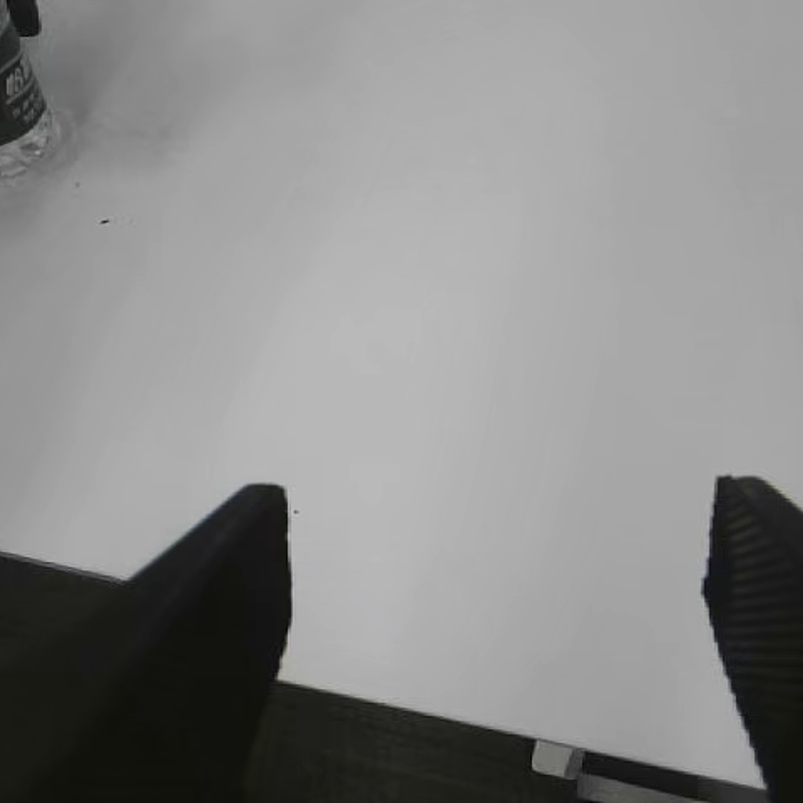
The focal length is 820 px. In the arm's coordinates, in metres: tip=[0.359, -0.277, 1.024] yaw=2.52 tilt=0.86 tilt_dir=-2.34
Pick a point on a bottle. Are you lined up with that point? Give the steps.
Bottle: at (14, 121)
Where the gripper would land if it went straight down: (399, 672)
Error right in the image ≈ -0.190 m
Error up in the image ≈ 0.241 m
Image right, in the arm's axes = (cos(yaw), sin(yaw)) = (cos(2.52), sin(2.52)) = (-0.813, 0.582)
Image up, in the arm's axes = (-sin(yaw), cos(yaw)) = (-0.582, -0.813)
Move = error right · image right + error up · image up = -0.190 · (-0.813, 0.582) + 0.241 · (-0.582, -0.813) = (0.014, -0.307) m
New position = tip + move = (0.359, -0.277) + (0.014, -0.307) = (0.373, -0.584) m
Length of the move = √(0.014² + (-0.307)²) = 0.307 m
Lined up (within 0.02 m)? 0.307 ≥ 0.02, so no
